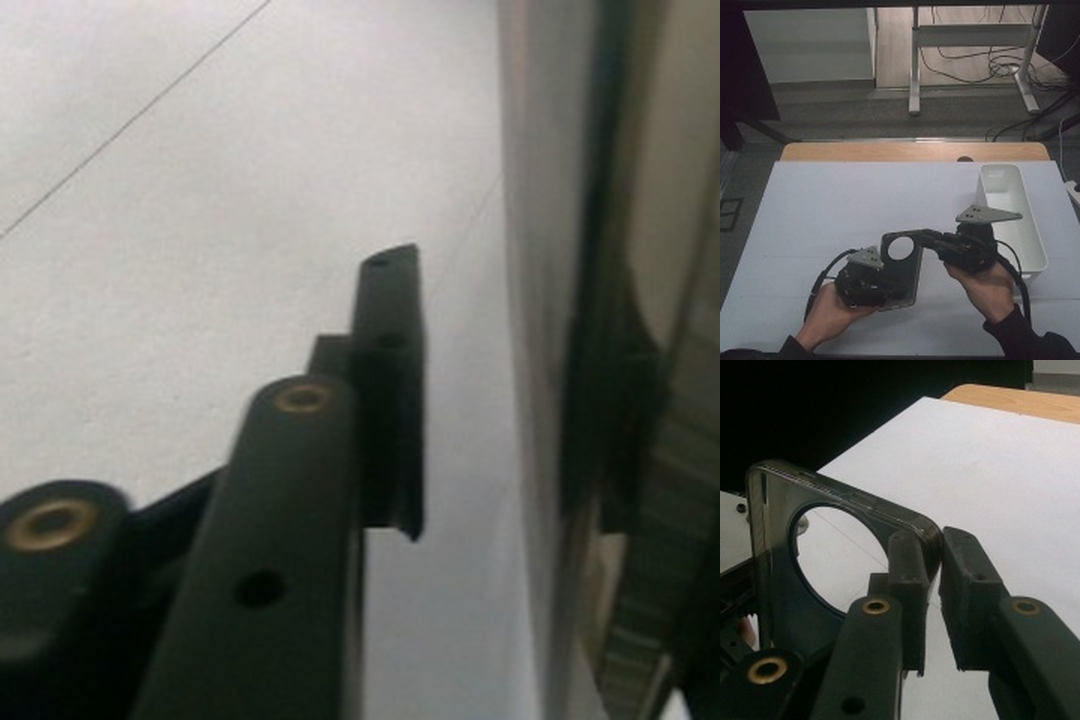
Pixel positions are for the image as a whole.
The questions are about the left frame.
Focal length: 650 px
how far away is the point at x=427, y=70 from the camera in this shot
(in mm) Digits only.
214
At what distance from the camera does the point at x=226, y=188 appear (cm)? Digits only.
17.6
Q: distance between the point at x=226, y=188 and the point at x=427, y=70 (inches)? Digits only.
3.4
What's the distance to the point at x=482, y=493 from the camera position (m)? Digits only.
0.154
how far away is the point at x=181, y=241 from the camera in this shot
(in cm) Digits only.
16.6
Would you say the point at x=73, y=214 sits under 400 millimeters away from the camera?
yes
